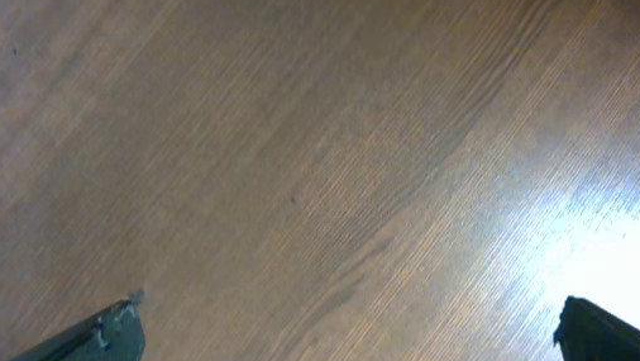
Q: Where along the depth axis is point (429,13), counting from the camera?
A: Close to 354mm.
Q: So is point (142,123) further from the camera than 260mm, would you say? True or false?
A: true
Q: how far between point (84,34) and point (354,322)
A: About 344mm apart.
